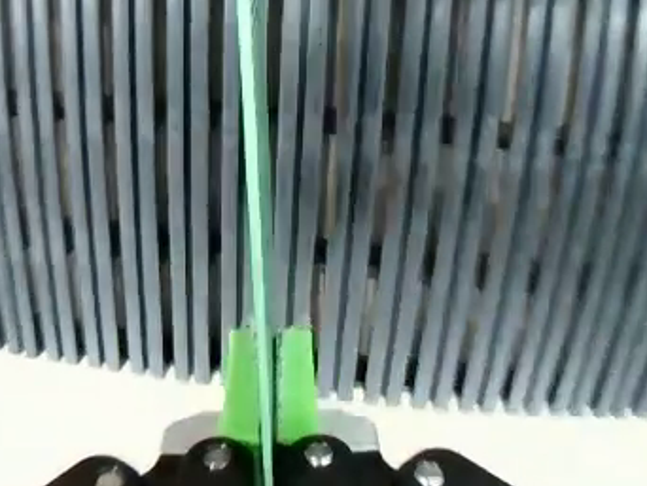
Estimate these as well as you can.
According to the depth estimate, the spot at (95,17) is 178mm from the camera.
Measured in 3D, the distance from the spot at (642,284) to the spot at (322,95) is 114mm.
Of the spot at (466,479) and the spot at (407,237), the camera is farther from the spot at (407,237).
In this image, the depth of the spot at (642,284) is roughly 197mm.
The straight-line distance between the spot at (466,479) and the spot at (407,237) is 104mm.
